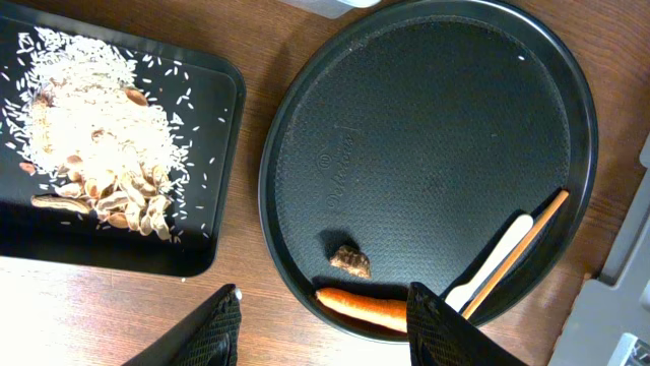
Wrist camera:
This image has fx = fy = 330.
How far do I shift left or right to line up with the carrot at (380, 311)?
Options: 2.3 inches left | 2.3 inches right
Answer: 2.3 inches right
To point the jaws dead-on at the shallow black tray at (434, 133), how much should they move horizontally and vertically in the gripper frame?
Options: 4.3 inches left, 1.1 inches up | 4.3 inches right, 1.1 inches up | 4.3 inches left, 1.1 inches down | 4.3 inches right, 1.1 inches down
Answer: 4.3 inches right, 1.1 inches down
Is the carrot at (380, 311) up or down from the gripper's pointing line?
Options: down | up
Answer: down
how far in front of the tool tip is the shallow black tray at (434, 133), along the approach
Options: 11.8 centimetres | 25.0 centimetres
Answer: 25.0 centimetres
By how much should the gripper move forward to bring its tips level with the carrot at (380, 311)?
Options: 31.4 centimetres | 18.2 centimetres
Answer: 18.2 centimetres
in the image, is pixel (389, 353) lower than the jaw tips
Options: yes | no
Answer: yes
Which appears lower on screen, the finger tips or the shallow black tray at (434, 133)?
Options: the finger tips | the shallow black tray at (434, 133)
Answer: the finger tips
